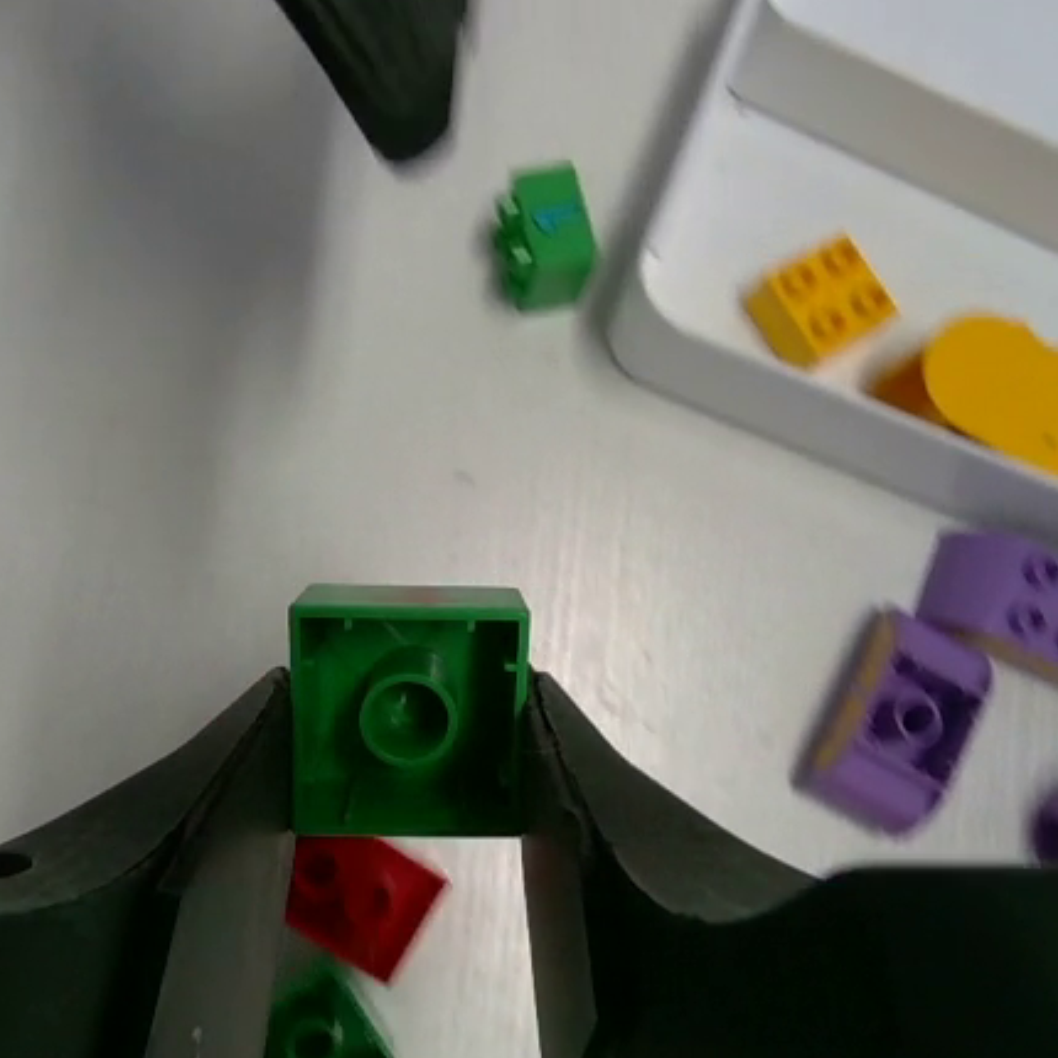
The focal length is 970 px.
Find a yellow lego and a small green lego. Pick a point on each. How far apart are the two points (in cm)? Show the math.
Yellow lego: pixel (815, 303), depth ≈ 29.2 cm
Small green lego: pixel (542, 239), depth ≈ 27.9 cm
Offset across the image ≈ 8.6 cm
Depth offset = 29.2 − 27.9 = 1.3 cm
Straight-line distance = √(offset across the image² + depth offset²) = √(8.6² + 1.3²) = 8.7 cm
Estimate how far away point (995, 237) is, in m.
0.323
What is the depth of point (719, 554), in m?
0.300
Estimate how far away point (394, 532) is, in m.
0.293
